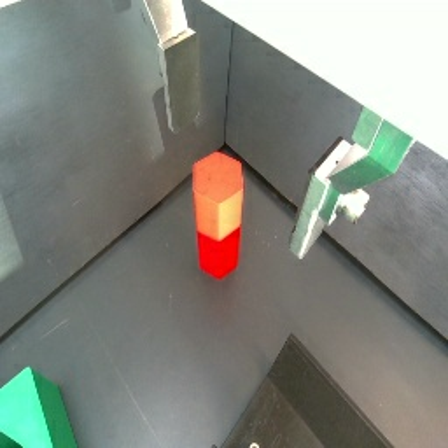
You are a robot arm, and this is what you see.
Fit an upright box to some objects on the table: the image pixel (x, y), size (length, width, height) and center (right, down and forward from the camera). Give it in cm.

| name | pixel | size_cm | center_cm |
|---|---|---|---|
| red hexagonal prism | [217, 179] | [4.8, 4.4, 10.0] | [-0.6, 0.0, 28.8] |

